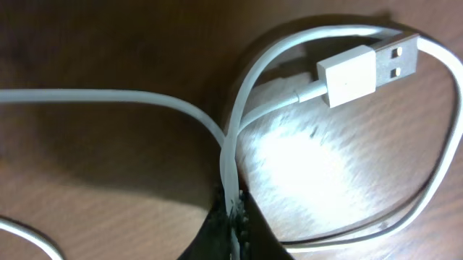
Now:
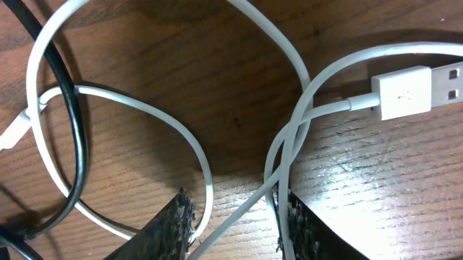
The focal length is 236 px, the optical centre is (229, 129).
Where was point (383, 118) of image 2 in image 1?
moved
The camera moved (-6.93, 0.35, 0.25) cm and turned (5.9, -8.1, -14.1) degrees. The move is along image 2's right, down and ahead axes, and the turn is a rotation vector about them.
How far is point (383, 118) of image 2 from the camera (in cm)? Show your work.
In image 1: it moved, so can't triangulate
Depth ≈ 7.4 cm
